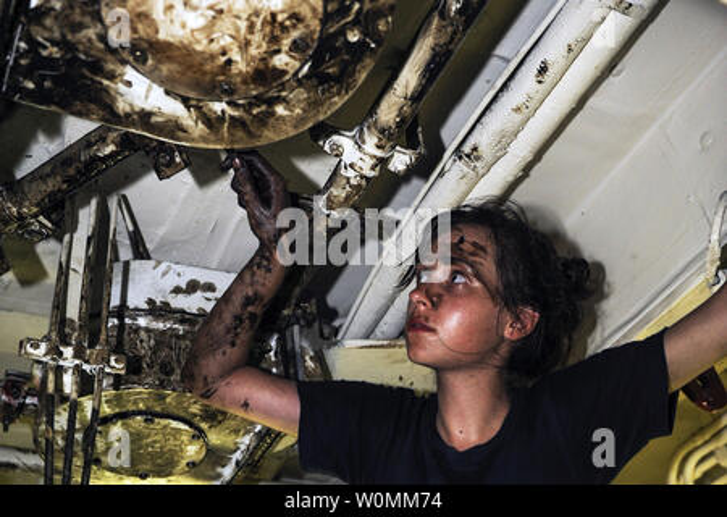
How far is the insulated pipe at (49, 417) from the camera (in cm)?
136.6
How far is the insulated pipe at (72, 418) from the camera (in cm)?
130.8
